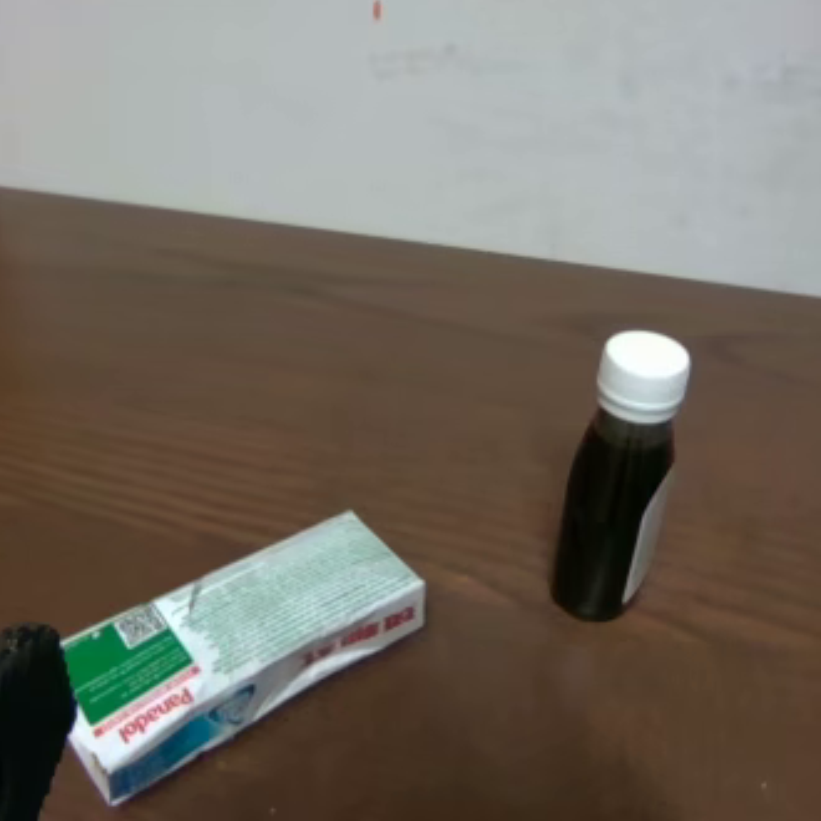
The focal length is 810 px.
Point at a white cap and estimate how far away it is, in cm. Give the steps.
Position in the image: (645, 359)
Endpoints: (598, 376), (687, 376)
Size in pixels = 687 - 598 = 89 px
Actual size: about 2.9 cm
Depth = focal length * actual size / size in pixels = 810 * 2.9 / 89 = 26.4 cm
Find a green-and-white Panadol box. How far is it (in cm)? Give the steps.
Position in the image: (192, 663)
Endpoints: (200, 582), (273, 709)
Size in pixels = sqrt((273 - 200)^2 + (709 - 582)^2) = 146 px
Actual size: about 5.0 cm
Depth = focal length * actual size / size in pixels = 810 * 5.0 / 146 = 27.7 cm
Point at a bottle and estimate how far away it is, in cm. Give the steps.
Position in the image: (618, 483)
Endpoints: (572, 465), (669, 488)
Size in pixels = sqrt((669 - 572)^2 + (488 - 465)^2) = 100 px
Actual size: about 3.5 cm
Depth = focal length * actual size / size in pixels = 810 * 3.5 / 100 = 28.4 cm
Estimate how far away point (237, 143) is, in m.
0.62
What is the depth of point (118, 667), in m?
0.25
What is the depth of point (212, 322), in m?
0.51
